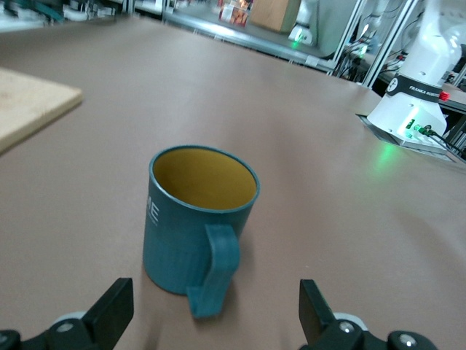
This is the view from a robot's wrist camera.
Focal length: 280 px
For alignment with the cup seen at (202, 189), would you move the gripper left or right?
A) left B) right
A

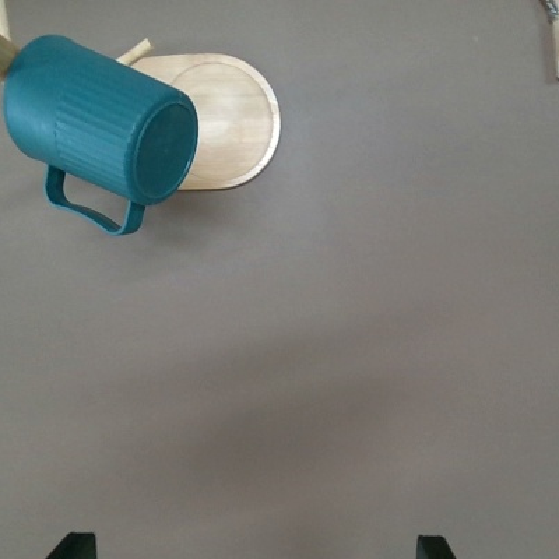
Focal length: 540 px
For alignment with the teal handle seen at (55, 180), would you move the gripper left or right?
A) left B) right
A

